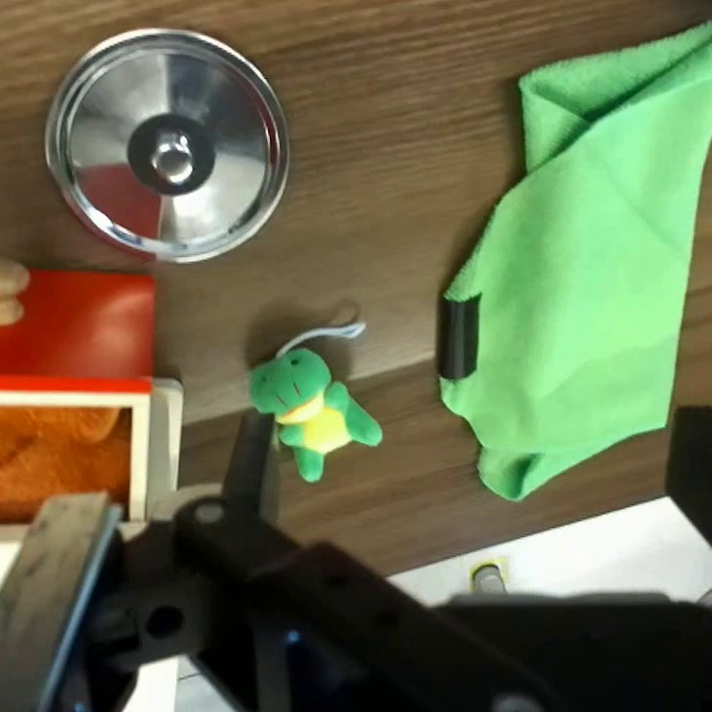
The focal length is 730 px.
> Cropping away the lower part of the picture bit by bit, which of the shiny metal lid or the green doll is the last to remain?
the shiny metal lid
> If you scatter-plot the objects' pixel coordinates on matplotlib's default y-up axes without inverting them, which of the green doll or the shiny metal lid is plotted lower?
the shiny metal lid
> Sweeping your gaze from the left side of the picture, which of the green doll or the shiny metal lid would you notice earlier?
the shiny metal lid
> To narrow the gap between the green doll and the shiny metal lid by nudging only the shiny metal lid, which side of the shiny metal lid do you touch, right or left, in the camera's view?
left
